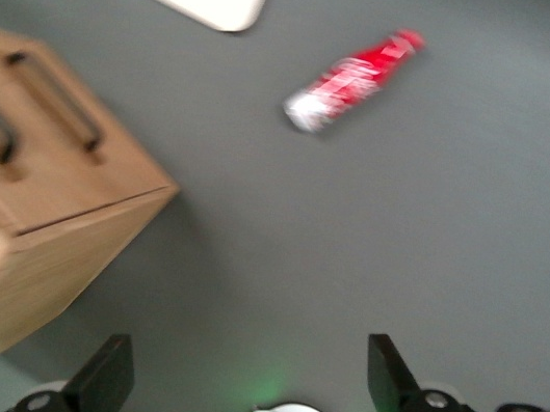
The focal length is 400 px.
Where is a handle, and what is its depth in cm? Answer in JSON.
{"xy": [31, 71], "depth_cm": 55.9}
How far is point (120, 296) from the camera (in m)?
0.731
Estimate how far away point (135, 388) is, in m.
0.775
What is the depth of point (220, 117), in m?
0.618
